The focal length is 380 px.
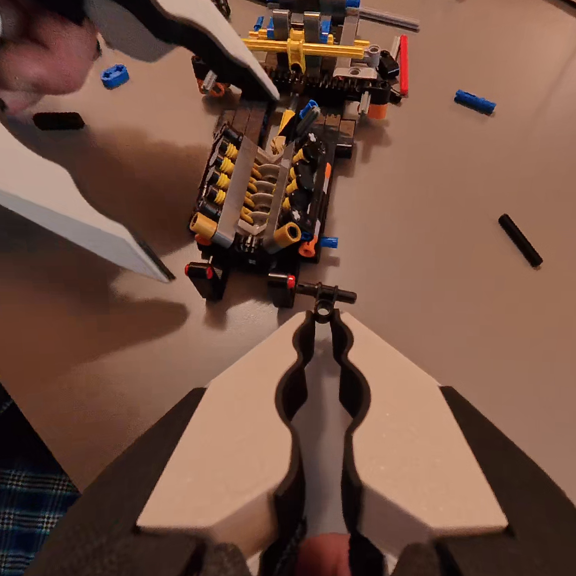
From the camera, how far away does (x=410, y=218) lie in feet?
0.643

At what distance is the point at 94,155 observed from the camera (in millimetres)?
221

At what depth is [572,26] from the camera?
26.7cm

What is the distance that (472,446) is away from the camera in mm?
70

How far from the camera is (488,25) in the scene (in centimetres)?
26.8

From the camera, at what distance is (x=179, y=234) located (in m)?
0.195

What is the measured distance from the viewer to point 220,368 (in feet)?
0.529

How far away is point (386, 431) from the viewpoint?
76mm

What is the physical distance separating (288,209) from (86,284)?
0.098 meters

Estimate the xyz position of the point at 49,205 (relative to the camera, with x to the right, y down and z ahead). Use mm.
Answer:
(-77, -25, 140)

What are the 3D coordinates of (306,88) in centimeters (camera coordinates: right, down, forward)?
(1.2, -10.0, 21.7)

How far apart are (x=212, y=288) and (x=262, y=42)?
0.138m

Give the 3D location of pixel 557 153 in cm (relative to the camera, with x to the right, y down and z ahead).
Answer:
(15.4, -7.3, 21.4)

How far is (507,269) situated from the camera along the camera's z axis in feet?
0.589

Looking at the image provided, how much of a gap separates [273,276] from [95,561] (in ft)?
0.364

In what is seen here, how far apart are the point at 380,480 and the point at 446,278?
0.442ft
